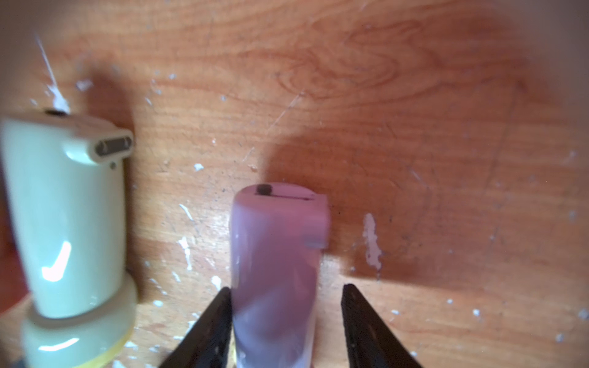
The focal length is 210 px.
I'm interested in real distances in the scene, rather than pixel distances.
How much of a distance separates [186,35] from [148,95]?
3.4 cm

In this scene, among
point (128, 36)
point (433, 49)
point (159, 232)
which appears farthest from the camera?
point (159, 232)

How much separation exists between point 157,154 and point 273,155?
0.06 meters

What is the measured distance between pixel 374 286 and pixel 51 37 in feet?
0.66

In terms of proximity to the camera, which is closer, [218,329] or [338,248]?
[218,329]

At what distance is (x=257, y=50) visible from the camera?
3.39 inches

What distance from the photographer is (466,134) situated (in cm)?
7.9

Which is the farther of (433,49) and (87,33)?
(87,33)

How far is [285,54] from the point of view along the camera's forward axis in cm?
8.5

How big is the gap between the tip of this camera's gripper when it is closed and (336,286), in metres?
0.03

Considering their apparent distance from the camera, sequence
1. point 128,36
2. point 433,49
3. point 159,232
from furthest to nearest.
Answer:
1. point 159,232
2. point 128,36
3. point 433,49

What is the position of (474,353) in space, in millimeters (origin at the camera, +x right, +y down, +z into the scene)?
(95, 83, 105)

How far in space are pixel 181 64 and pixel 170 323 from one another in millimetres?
161

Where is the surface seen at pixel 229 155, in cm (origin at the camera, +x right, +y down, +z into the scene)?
(-2.9, -1.1, 10.2)

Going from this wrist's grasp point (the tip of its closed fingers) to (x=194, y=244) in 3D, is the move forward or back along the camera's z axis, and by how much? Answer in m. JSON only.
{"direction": "forward", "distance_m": 0.028}

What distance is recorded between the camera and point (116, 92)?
10.5cm

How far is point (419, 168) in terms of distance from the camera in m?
0.09

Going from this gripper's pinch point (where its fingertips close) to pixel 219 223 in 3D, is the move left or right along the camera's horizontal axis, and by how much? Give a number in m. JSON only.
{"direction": "left", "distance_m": 0.039}

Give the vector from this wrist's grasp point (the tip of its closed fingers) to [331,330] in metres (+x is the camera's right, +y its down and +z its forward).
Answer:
(0.025, 0.032, 0.025)

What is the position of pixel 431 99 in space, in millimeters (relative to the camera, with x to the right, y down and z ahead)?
(55, -28, 79)

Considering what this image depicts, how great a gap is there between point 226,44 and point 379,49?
0.06 m

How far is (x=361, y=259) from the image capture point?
103 mm

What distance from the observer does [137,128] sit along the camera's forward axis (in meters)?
0.11

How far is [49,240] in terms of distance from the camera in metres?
0.09

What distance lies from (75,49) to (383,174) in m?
0.16

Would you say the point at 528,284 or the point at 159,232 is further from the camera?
the point at 159,232

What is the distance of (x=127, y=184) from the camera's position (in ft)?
0.40
